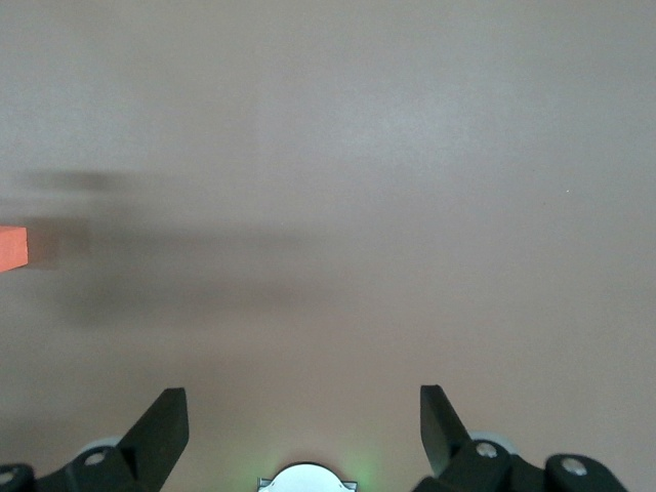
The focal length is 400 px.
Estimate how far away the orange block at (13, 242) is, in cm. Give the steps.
Physical size ≈ 6.8 cm
Endpoints: (13, 227), (13, 268)
Size in pixels = 268 - 227 = 41 px
Depth = focal length × physical size / size in pixels = 400 × 6.8 / 41 = 66.3 cm
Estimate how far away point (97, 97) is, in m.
0.622
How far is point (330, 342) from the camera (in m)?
0.699
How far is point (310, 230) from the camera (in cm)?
65.9
